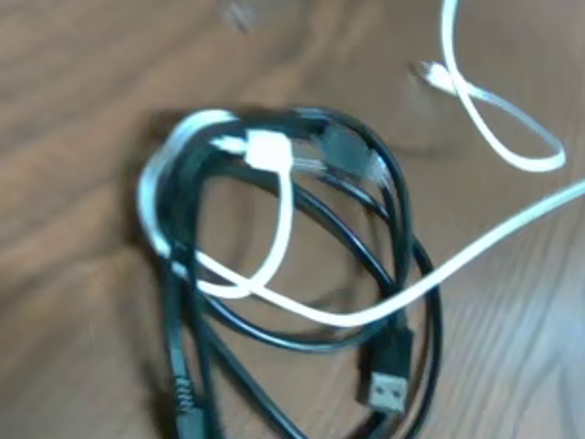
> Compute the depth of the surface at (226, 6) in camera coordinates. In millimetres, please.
It's about 274 mm away.
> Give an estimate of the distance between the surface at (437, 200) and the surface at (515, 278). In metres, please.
Straight line: 0.057 m.
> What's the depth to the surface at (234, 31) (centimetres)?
The camera is 27.0 cm from the surface at (234, 31).
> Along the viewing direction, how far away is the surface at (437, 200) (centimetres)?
It's about 30.6 cm away.
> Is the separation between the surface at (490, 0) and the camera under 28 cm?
No
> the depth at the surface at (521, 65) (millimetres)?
I'd say 418 mm.
